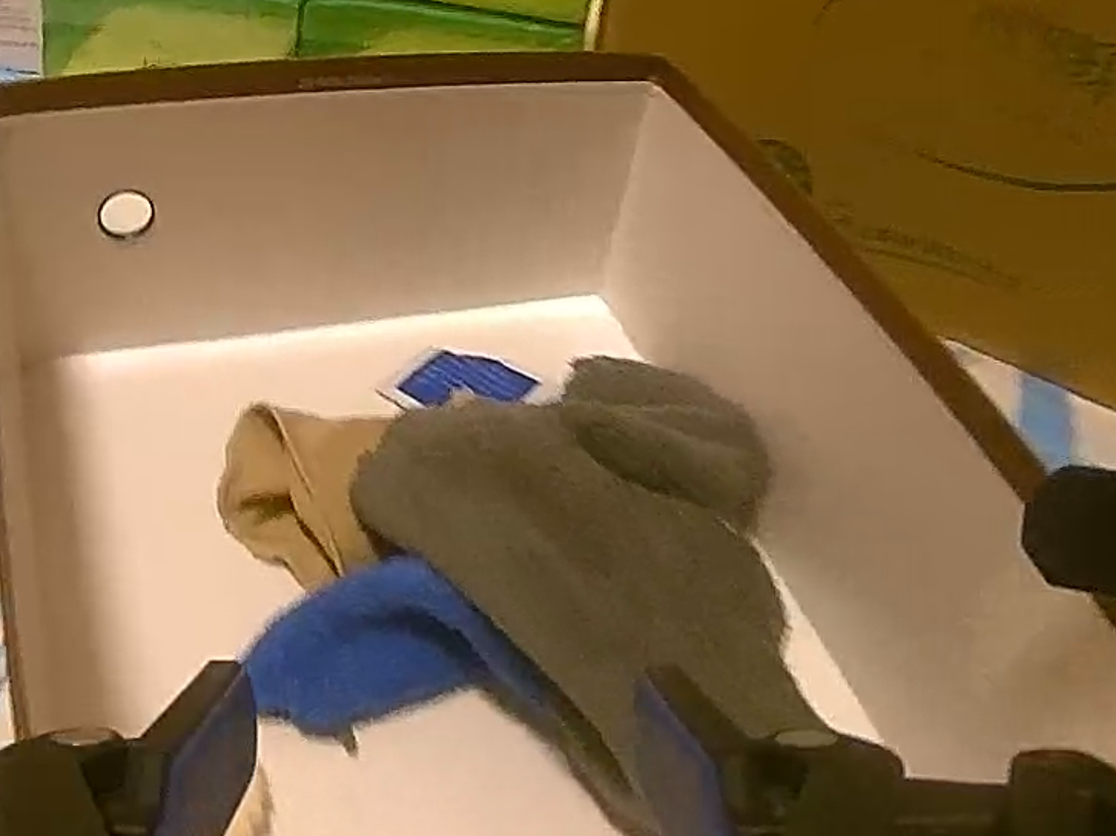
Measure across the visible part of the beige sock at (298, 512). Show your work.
Actual span ≈ 5.2 cm
Opposite edges: (292, 577), (309, 414)
Span in pixels = √((309 - 292)² + (577 - 414)²) = 164 px
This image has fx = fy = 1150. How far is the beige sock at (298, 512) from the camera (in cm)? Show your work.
Distance from the camera = focal length × actual span / span in pixels = 1150 × 5.2 / 164 = 36.5 cm
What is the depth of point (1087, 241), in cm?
43.8
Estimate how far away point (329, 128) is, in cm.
38.3
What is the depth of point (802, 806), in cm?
8.6
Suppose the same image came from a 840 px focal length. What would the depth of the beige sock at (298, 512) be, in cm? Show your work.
Distance from the camera = focal length × actual span / span in pixels = 840 × 5.2 / 164 = 26.6 cm
